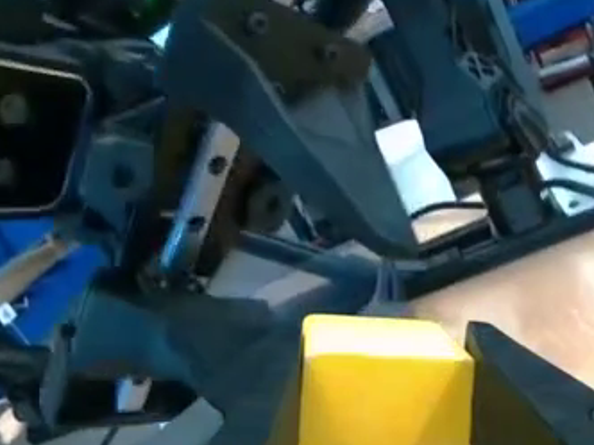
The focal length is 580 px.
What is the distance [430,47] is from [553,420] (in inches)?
17.05

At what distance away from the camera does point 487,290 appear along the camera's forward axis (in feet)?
1.66

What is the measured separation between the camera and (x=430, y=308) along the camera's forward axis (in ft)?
1.73

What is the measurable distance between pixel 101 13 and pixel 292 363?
13.6 centimetres

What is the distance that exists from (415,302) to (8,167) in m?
0.44

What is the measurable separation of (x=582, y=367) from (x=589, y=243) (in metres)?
0.15

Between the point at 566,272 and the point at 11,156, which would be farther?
the point at 566,272

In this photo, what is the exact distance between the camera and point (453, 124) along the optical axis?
474mm

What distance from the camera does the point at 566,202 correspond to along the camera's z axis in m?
0.51

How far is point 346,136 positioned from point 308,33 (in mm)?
32

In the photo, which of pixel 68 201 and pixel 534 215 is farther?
pixel 534 215

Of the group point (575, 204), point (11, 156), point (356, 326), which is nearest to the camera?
point (356, 326)

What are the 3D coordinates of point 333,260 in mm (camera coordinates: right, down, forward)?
(35, 36, 546)

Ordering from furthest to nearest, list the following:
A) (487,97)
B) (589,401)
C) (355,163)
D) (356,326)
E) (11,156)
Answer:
(487,97) > (11,156) > (355,163) > (356,326) > (589,401)

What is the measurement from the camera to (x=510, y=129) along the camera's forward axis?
1.558 feet

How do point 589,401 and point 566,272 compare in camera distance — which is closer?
point 589,401

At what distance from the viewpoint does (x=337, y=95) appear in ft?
0.53

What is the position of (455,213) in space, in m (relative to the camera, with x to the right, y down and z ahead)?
(0.189, -0.010, 0.680)

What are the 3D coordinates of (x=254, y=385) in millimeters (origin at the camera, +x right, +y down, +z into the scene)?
(-6, 22, 78)

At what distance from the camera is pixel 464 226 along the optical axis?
23.03 inches

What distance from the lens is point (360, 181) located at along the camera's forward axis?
13.0cm

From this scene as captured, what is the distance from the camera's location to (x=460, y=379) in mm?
95

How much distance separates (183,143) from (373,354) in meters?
0.10
